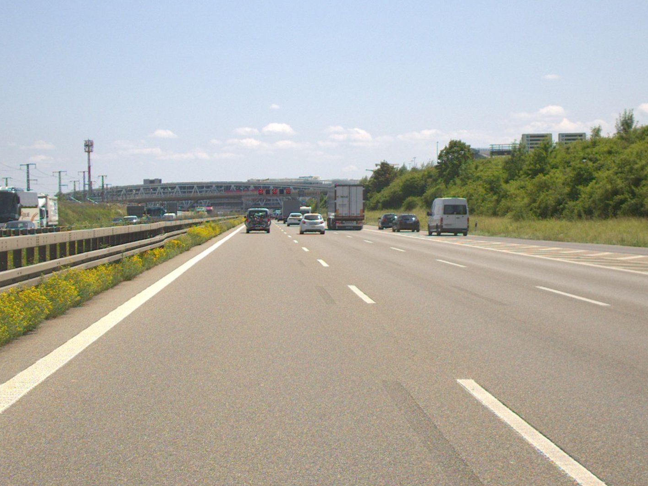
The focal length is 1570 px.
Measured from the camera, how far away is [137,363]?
15010 mm

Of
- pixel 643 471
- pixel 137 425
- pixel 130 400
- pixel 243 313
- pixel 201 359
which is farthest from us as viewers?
pixel 243 313

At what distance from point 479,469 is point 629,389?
443 centimetres

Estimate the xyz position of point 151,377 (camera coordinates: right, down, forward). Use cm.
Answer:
(-153, 118, 1391)

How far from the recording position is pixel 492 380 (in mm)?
13862

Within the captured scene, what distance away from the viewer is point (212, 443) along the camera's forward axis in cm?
1002

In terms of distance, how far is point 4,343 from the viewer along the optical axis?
53.8 ft

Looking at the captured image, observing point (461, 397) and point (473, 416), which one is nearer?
point (473, 416)

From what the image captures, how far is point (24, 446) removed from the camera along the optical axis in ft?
32.3

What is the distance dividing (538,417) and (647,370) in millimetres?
3610

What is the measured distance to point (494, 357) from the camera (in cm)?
1592

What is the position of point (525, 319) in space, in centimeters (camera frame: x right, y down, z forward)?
(269, 101, 2104)

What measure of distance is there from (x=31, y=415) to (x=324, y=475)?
321 centimetres

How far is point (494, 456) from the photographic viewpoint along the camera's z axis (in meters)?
9.62

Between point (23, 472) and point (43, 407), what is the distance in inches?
112

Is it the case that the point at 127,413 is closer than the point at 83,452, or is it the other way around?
the point at 83,452

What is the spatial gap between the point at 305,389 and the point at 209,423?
2.31 meters

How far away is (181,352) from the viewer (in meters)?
16.3

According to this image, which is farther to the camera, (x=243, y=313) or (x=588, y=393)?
(x=243, y=313)

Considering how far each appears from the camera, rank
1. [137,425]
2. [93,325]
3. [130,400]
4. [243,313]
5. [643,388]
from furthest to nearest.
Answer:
[243,313] > [93,325] > [643,388] > [130,400] > [137,425]

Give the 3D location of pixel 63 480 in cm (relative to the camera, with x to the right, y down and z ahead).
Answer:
(-144, 131, 867)

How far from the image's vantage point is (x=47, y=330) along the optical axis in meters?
18.8

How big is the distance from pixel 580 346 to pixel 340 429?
22.7 ft
